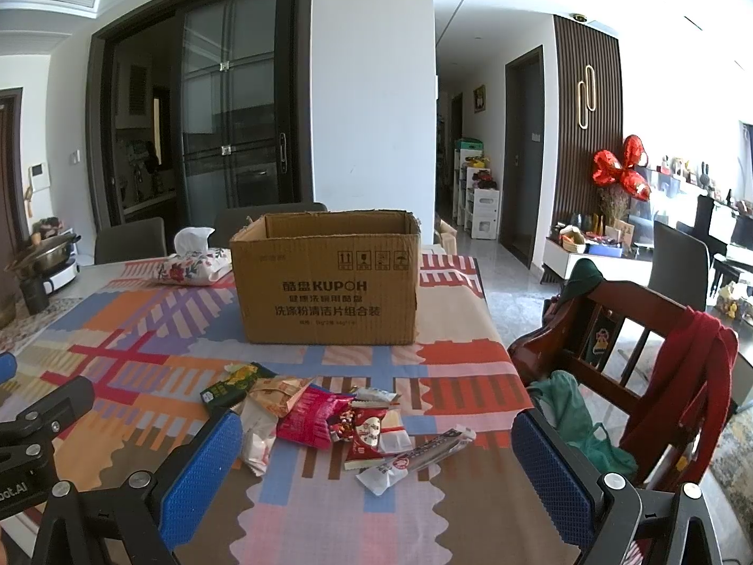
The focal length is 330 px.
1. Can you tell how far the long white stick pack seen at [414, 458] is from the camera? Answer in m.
0.252
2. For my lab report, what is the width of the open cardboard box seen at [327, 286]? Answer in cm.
23.0
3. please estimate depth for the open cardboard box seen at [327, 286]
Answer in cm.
39.1
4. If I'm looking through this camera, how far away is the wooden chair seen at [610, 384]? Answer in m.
0.481
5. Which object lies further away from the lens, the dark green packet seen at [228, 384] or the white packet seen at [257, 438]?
dark green packet
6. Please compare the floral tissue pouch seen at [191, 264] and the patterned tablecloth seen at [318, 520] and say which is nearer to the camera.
patterned tablecloth
